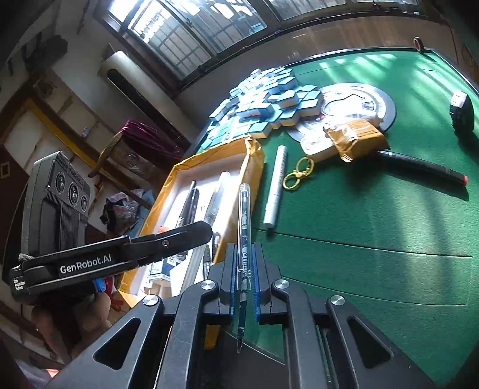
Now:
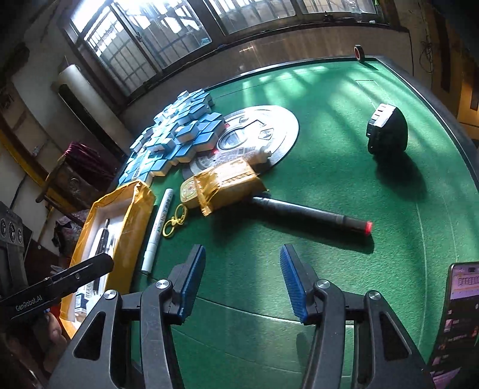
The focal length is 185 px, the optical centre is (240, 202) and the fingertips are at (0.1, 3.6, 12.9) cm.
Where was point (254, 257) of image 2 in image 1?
[392, 202]
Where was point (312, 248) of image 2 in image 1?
[432, 194]
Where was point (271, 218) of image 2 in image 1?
[397, 169]
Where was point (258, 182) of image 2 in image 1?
[383, 139]
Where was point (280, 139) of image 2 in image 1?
[383, 110]
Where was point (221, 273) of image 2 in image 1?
[364, 217]
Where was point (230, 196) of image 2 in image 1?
[364, 148]
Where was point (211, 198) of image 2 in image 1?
[350, 147]
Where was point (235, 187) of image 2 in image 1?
[367, 140]
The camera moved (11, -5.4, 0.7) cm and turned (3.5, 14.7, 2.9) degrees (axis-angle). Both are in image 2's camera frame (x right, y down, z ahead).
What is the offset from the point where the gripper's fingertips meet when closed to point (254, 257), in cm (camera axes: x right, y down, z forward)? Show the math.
Same point in image 1: (392, 202)
Lens distortion: too large to triangulate
Estimated depth: about 18.3 cm
Right of the camera: about 1.4 cm
Down from the camera: about 5.7 cm
From the fingertips = (right, down, depth) - fingertips = (1.4, 5.7, 18.3) - (0.1, 3.6, 12.9) = (1.3, 2.1, 5.4) cm
Between the fingers? no
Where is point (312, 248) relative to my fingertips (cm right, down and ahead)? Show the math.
Same point in image 1: (432, 194)
Lens distortion: too large to triangulate
Estimated depth: about 16.3 cm
Right of the camera: about 6.9 cm
Down from the camera: about 4.4 cm
From the fingertips = (right, down, depth) - fingertips = (6.9, 4.4, 16.3) - (0.1, 3.6, 12.9) = (6.8, 0.8, 3.4) cm
Between the fingers? no
